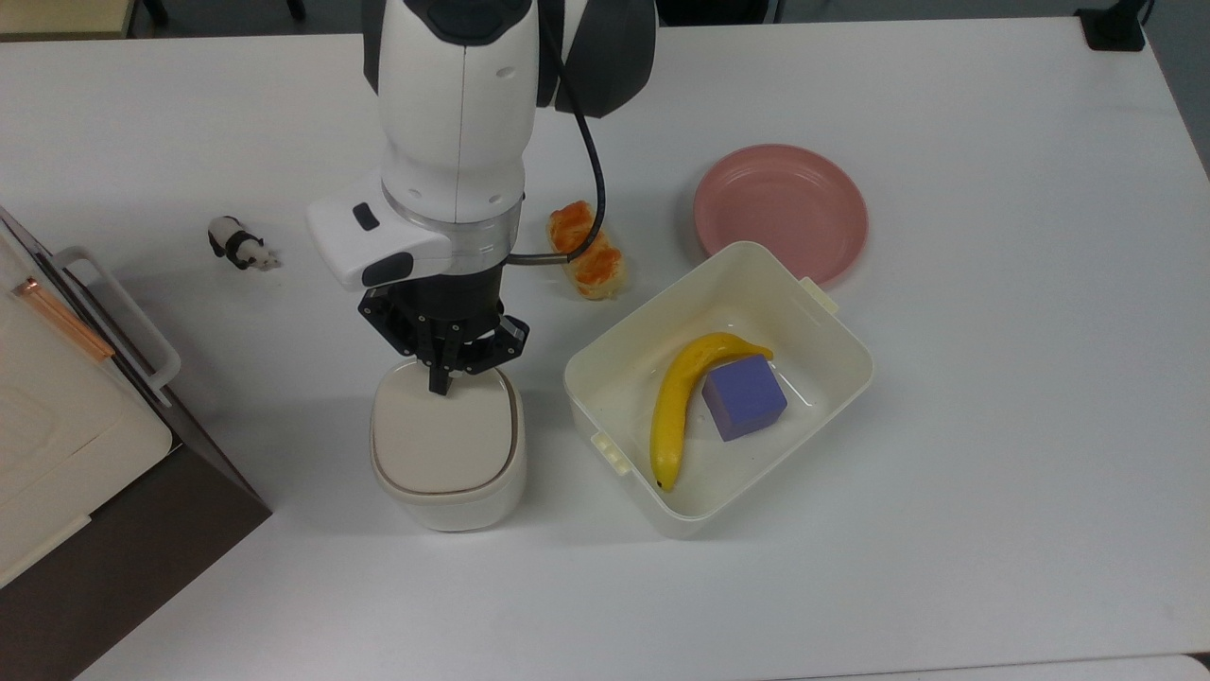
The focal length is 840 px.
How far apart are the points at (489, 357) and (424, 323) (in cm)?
5.6
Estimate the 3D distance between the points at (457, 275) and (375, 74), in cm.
12.7
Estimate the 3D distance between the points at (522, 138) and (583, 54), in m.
0.080
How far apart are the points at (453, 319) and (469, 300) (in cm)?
2.1
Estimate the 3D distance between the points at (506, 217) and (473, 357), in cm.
16.8
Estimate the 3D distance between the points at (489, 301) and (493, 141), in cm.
15.6
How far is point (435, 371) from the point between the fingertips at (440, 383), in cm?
3.4
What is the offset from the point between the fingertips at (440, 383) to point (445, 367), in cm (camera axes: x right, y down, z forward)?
1.3, -1.5, -4.2
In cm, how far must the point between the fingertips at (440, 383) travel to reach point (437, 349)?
4.7
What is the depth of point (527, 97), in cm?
44.9
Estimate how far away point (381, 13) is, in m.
0.471
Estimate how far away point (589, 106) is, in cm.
54.7
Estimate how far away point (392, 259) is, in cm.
49.6
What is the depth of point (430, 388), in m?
0.688
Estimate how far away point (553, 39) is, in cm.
50.2
